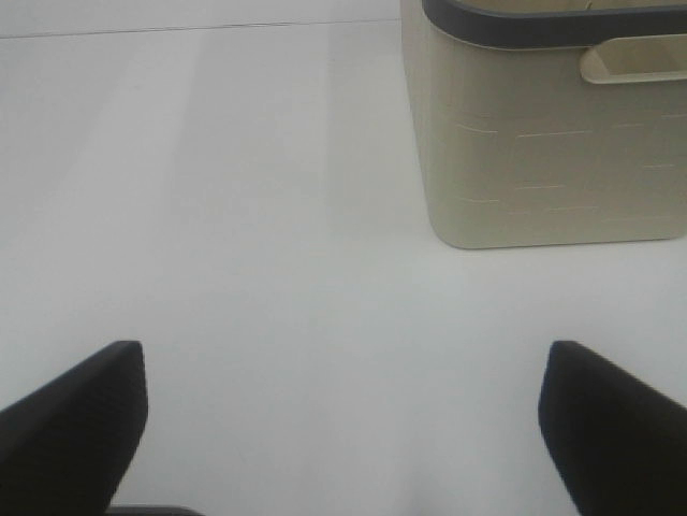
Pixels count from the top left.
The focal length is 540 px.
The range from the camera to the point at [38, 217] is 50.3 centimetres.
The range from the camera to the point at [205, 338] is 41.9 centimetres.
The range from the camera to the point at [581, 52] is 29.0 centimetres.
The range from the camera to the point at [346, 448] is 35.9 centimetres.
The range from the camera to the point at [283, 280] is 45.3 centimetres.
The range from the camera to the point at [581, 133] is 34.5 centimetres.
